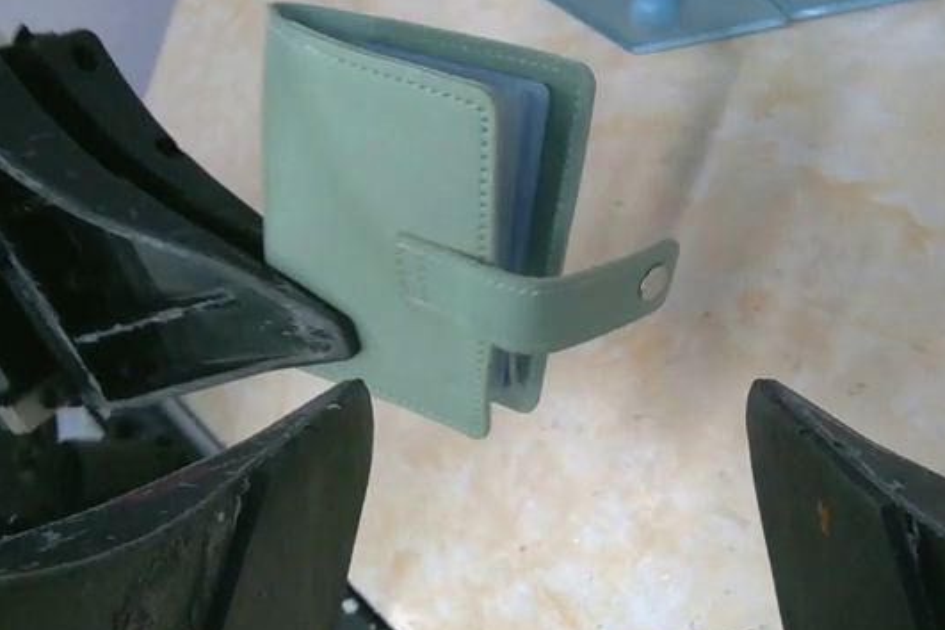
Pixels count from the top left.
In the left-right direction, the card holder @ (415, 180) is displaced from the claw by 3.3 cm to the left.
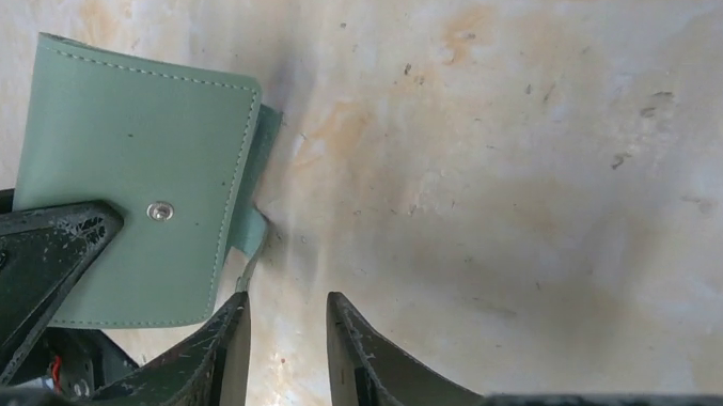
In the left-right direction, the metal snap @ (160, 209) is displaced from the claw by 4.5 cm to the left.
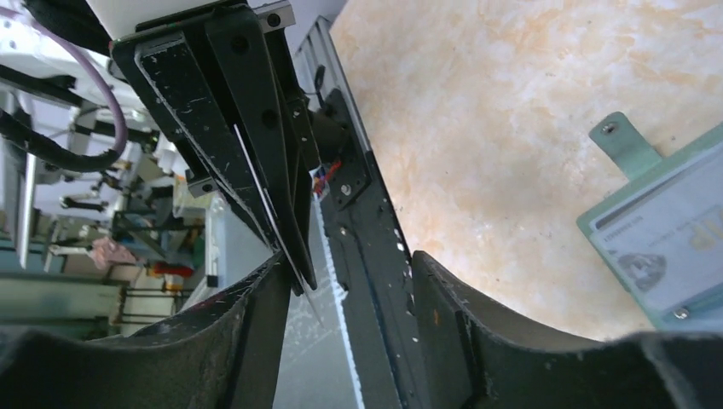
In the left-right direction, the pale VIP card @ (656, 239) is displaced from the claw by 17.7 cm to the right.
